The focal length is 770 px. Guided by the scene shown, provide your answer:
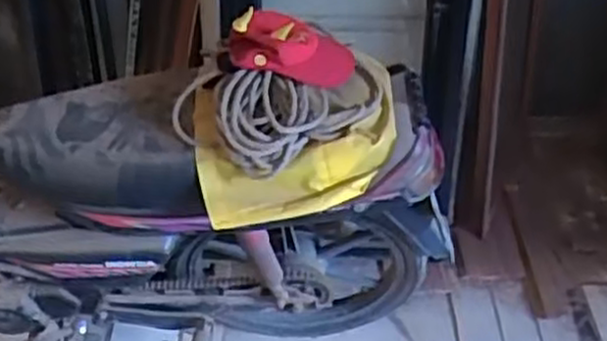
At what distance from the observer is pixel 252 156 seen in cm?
122.1

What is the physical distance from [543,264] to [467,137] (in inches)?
16.14

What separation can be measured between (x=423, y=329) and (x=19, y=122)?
41.30 inches

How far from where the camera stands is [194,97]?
1274mm

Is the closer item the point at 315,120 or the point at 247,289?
the point at 315,120

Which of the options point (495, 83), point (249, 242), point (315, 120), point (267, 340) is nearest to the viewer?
point (315, 120)

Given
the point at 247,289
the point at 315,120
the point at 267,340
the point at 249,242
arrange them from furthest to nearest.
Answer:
the point at 267,340
the point at 247,289
the point at 249,242
the point at 315,120

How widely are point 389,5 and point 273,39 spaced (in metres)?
0.728

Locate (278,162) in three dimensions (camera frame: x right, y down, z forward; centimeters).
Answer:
(-3.9, -1.3, 123.2)

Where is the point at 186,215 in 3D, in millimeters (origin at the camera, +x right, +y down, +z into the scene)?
(-203, 78, 1337)

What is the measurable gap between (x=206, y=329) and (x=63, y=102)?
558mm

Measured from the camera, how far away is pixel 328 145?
1237mm

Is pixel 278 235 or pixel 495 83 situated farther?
pixel 495 83

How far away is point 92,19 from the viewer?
6.442 ft

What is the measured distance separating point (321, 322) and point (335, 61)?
773 millimetres

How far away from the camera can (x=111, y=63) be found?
6.912ft

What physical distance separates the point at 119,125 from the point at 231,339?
735mm

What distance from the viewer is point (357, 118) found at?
4.123 feet

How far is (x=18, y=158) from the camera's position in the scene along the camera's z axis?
1.318 meters

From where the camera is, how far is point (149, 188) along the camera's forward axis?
131.1 centimetres

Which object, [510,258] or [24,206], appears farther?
[510,258]

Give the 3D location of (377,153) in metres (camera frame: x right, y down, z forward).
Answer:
(0.118, -0.028, 1.263)

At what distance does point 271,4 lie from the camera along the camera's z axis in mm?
1908
